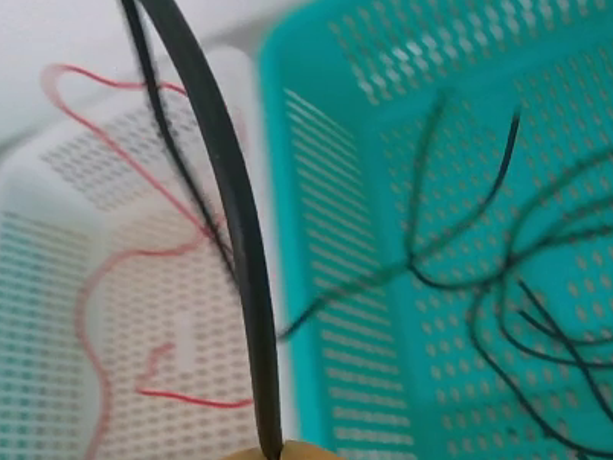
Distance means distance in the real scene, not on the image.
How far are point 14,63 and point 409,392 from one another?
454 mm

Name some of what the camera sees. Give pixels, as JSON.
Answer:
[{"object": "black cable", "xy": [223, 171]}]

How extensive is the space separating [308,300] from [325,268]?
3.4 centimetres

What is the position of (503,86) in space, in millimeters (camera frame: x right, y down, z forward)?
(138, -101, 434)

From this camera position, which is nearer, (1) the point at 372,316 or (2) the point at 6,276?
(1) the point at 372,316

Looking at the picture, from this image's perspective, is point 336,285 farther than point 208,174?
No

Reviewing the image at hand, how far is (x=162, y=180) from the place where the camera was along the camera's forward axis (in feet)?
1.712

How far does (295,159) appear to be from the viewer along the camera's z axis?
375 mm

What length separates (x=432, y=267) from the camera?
1.332 feet

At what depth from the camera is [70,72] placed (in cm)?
56.5

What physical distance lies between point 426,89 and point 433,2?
0.067 meters

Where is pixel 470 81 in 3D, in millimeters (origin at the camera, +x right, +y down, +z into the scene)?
(118, -107, 446)

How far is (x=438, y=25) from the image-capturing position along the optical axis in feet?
1.370

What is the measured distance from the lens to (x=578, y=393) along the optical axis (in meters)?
0.339

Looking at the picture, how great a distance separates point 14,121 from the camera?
62.6cm

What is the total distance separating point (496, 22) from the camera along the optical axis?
418mm

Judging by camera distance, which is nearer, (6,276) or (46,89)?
(6,276)

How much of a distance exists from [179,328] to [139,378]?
0.053 meters
